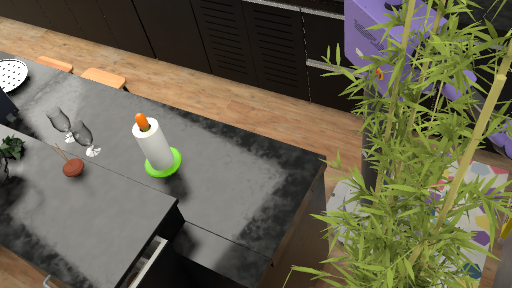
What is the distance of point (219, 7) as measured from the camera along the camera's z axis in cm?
297.2

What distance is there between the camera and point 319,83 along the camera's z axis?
3056 millimetres

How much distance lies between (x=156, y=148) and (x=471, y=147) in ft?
4.493

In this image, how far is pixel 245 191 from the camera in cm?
176.4

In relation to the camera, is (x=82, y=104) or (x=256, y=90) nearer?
(x=82, y=104)

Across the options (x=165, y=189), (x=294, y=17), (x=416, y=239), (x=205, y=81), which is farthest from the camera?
(x=205, y=81)

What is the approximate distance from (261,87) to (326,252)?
4.579 feet

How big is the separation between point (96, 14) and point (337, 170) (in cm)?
231.2

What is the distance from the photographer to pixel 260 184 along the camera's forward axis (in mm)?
1773

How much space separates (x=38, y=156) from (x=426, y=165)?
5.193 feet

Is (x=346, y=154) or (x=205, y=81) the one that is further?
(x=205, y=81)

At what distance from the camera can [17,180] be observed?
1.747 meters

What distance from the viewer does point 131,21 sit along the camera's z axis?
3.566m

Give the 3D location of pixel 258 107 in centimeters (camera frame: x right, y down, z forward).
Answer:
(1.8, -26.2, 333.2)

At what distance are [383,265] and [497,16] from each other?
1884 millimetres

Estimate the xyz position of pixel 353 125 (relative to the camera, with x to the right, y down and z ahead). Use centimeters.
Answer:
(65.0, -12.3, 309.7)

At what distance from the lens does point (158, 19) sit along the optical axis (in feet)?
11.092

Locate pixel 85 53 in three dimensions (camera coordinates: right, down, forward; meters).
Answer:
(-1.485, -0.788, 4.048)

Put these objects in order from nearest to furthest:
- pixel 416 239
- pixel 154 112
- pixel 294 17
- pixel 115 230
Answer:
pixel 416 239 → pixel 115 230 → pixel 154 112 → pixel 294 17

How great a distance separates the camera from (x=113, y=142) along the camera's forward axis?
2.027m

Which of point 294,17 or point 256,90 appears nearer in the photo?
point 294,17

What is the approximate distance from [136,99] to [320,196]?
37.76 inches

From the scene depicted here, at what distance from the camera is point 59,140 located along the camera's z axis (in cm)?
208.6
